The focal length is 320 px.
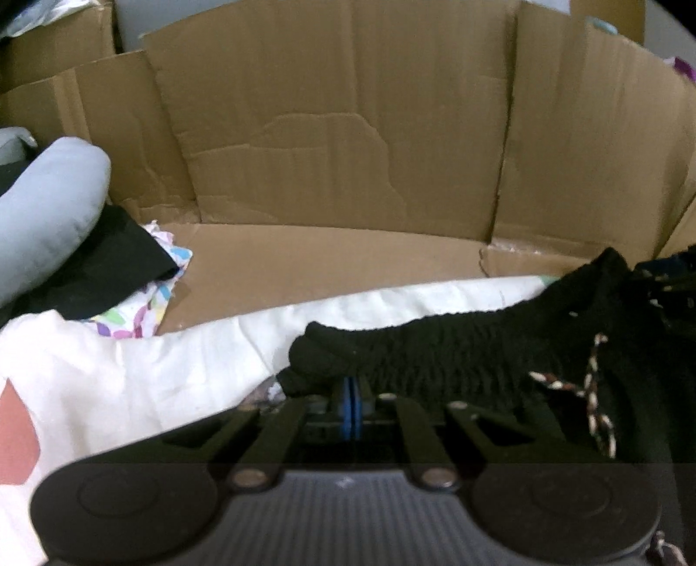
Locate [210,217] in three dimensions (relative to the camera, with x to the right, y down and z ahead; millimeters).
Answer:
(-144, -84, 313)

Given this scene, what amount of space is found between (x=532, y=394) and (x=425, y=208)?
0.184 meters

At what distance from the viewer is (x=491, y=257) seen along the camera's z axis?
0.256 m

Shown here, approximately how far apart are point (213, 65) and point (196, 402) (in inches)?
9.66

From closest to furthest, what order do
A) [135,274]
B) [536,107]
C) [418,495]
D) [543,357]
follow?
1. [418,495]
2. [543,357]
3. [536,107]
4. [135,274]

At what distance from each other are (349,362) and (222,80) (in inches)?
9.23

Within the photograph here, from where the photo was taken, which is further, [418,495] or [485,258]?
[485,258]

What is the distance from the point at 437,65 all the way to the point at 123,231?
29.0cm

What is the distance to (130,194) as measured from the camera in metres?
0.309

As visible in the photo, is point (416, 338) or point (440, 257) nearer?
point (416, 338)

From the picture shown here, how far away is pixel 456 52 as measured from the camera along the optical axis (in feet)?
0.537

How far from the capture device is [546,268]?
0.243 m

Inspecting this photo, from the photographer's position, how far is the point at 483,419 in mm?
81

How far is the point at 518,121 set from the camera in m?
0.187

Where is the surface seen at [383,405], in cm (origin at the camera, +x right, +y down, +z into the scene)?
(1.2, 3.5, 10.1)

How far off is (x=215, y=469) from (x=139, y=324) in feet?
0.650

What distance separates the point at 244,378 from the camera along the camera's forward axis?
0.168m

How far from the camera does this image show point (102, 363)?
15.5 cm

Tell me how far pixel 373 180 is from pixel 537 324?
6.73 inches

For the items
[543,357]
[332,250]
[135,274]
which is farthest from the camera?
[332,250]

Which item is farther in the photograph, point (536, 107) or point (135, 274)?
point (135, 274)

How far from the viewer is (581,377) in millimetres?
127

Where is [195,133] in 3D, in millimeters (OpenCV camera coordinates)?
(-137, -149, 242)
